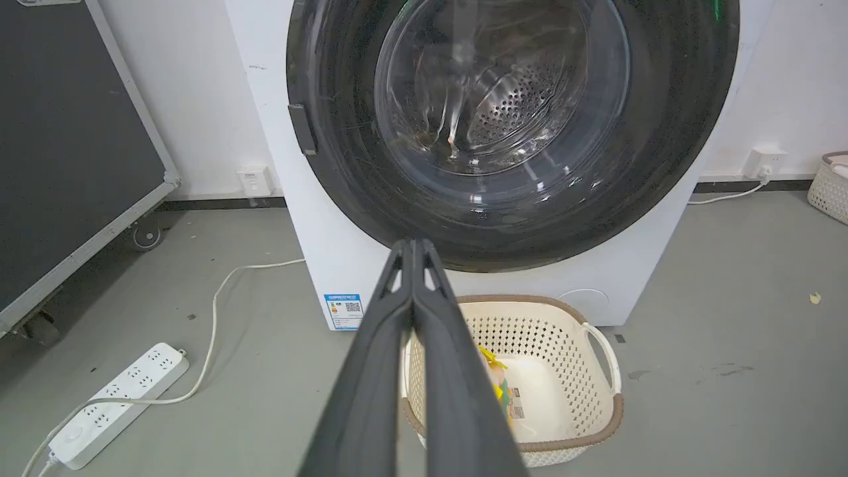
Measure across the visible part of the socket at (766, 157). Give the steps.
True size ≈ 12.2 cm
Endpoints: (755, 179), (773, 144)
Size in pixels = √((773 − 755)² + (179 − 144)²) = 39 px
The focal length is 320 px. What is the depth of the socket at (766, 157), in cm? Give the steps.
Distance = focal length × true size ÷ size in pixels = 320 × 12.2 ÷ 39 = 100.1 cm
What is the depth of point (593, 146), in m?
0.423
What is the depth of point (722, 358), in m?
0.598
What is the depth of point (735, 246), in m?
0.834
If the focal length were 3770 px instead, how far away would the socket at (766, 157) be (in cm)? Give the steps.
Distance = focal length × true size ÷ size in pixels = 3770 × 12.2 ÷ 39 = 1179.3 cm
